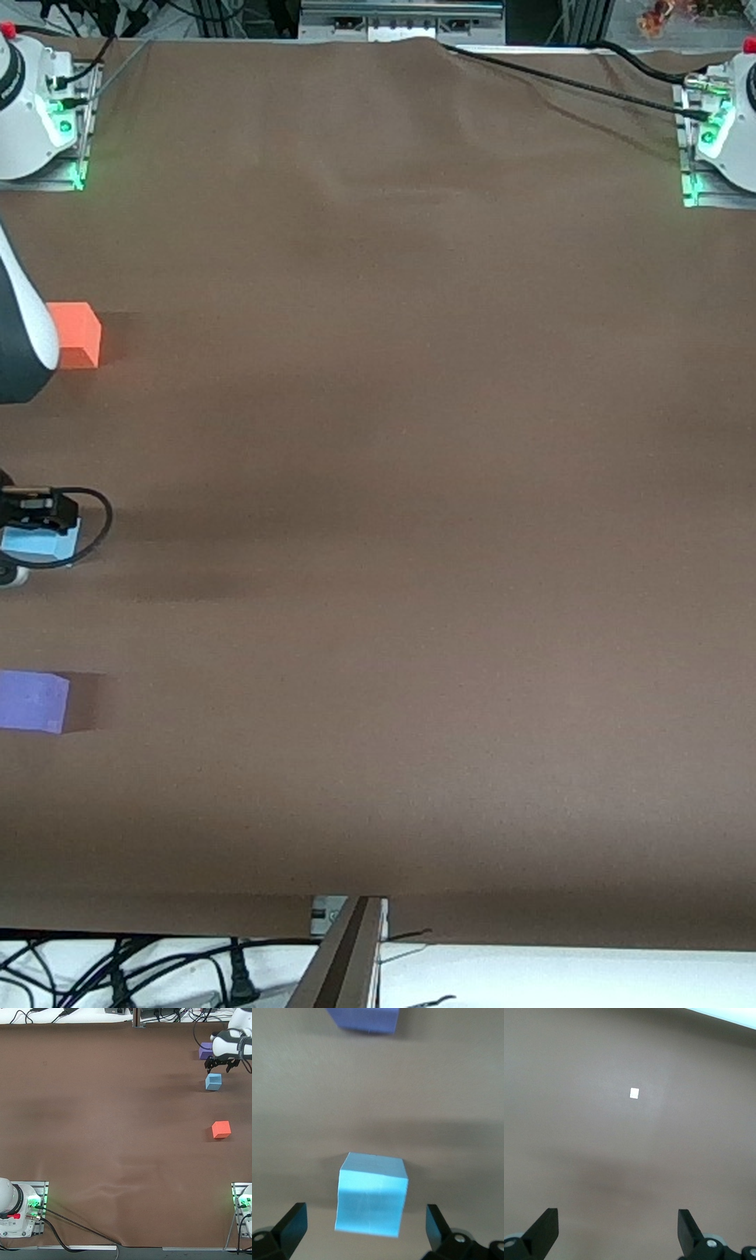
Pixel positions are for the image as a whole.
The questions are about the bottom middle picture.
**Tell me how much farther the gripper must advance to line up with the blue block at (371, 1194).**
Something like 0.012 meters.

